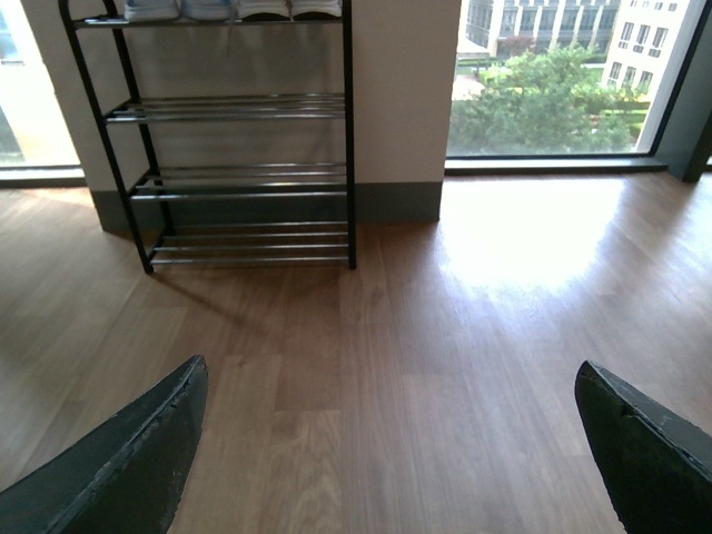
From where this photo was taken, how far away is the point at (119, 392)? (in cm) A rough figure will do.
approx. 74 centimeters
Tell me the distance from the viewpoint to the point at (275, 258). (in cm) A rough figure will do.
approx. 105 centimeters
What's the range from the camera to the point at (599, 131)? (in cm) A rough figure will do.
approx. 146 centimeters
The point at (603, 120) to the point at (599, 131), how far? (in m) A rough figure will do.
approx. 0.04 meters
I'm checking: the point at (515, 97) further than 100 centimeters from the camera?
yes
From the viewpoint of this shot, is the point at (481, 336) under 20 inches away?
no
